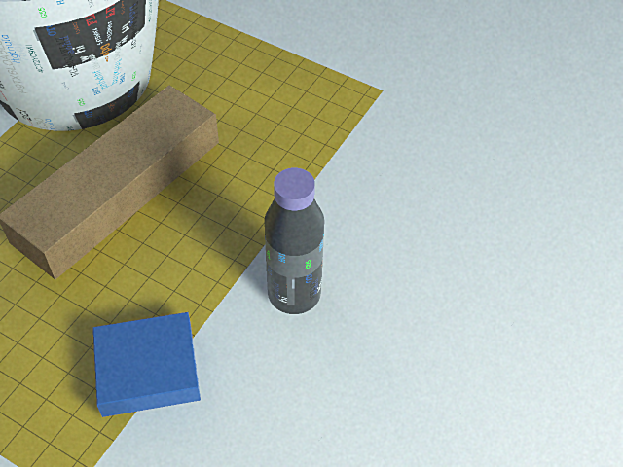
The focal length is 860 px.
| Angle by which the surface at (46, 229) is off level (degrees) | 0 |
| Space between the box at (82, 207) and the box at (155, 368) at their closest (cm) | 7 |
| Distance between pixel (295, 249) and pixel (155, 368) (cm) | 15 |
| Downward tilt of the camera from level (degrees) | 54 |
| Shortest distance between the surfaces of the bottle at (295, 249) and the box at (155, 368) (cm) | 7 |
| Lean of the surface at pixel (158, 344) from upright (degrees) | 90 |
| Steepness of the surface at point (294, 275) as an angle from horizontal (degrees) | 90 |
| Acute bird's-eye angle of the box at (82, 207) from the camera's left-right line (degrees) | 51 |
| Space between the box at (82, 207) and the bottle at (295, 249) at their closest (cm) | 14 |
